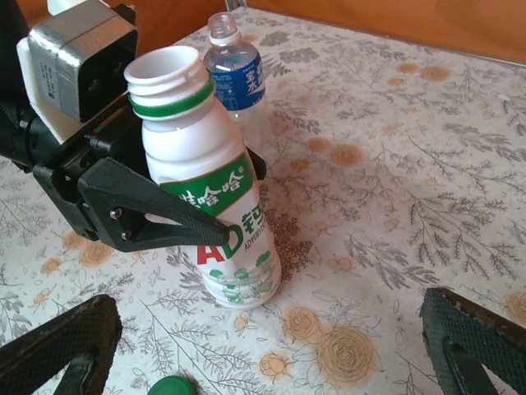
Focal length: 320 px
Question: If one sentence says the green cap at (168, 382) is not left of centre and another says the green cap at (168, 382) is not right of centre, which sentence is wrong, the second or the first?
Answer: The first

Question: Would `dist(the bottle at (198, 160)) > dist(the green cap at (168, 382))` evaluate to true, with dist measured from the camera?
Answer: No

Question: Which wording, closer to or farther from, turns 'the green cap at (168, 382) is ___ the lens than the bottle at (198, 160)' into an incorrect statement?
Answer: Closer to

